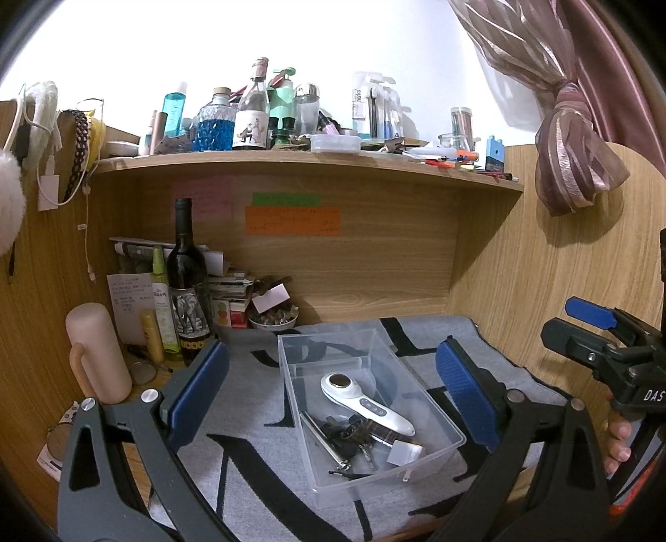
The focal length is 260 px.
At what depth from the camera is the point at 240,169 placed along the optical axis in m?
0.398

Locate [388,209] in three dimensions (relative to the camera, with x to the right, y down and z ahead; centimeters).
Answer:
(12.8, -14.1, 57.3)

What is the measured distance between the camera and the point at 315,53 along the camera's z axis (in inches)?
17.61

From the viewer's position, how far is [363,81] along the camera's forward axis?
17.16 inches

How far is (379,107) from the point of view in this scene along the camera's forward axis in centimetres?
46.0

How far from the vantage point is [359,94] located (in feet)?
1.457

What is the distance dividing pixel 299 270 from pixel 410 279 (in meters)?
0.282

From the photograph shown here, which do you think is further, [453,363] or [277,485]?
[277,485]

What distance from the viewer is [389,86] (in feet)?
1.506

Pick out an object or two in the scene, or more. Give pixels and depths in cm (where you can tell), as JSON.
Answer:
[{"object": "pink mug", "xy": [96, 355]}, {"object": "yellow-green spray bottle", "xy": [161, 304], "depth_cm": 36.7}, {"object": "metal rod", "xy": [323, 438], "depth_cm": 26.0}, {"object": "white power adapter", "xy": [404, 452], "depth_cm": 21.8}, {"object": "curtain", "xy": [575, 159]}, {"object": "cluttered shelf", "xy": [308, 161], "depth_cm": 31.1}]

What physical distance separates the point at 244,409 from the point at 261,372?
86mm

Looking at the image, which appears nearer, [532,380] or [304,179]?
[532,380]

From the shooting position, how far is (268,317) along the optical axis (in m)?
0.498

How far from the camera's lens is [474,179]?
0.358m

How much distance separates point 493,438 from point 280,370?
1.263 ft

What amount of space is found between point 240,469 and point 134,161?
42.2 cm

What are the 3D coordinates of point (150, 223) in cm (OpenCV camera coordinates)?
(-41.8, -10.6, 47.1)

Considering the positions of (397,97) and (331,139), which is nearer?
(331,139)
